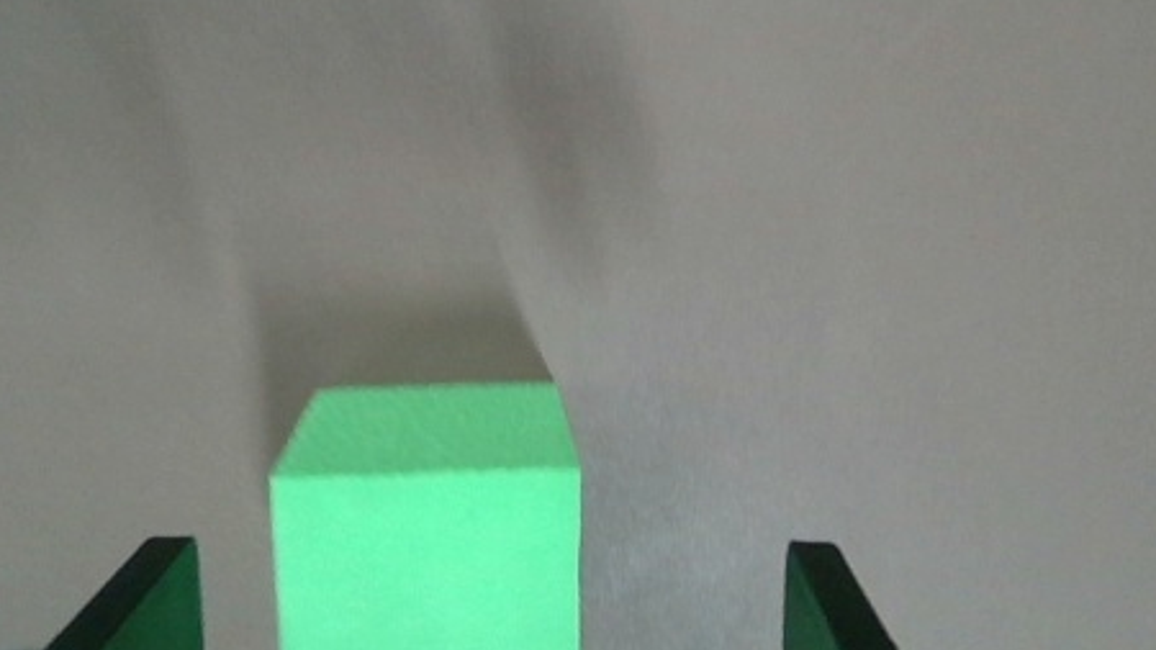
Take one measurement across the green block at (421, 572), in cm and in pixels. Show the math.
Physical span ≈ 5.6 cm
Endpoints: (276, 577), (576, 568)
Span in the image = √((576 − 276)² + (577 − 568)²) = 300 px
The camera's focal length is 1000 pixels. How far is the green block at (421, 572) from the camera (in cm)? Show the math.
Depth = focal length × physical span / span in the image = 1000 × 5.6 / 300 = 18.7 cm
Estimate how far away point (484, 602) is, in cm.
18.9
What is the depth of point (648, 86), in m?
0.244
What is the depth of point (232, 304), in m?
0.242
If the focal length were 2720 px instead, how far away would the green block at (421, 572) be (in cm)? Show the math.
Depth = focal length × physical span / span in the image = 2720 × 5.6 / 300 = 50.8 cm
